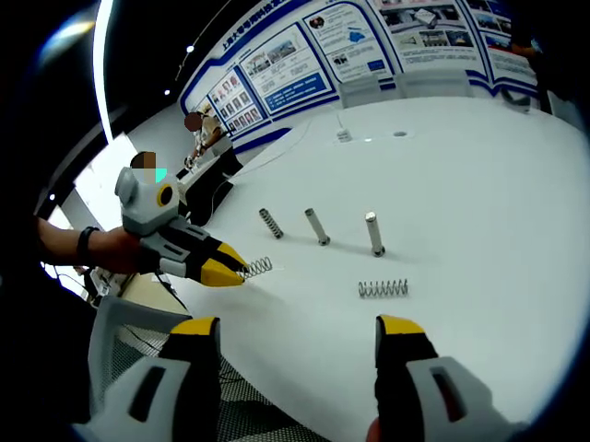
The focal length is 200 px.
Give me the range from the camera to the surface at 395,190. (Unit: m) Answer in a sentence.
I'd say 0.281 m.
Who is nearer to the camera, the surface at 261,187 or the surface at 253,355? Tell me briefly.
Looks like the surface at 253,355.
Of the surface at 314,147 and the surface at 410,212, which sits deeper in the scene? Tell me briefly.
The surface at 314,147, by depth.
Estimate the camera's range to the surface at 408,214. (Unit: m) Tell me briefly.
Somewhere near 0.234 m.
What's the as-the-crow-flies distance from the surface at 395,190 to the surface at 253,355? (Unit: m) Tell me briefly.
0.308 m
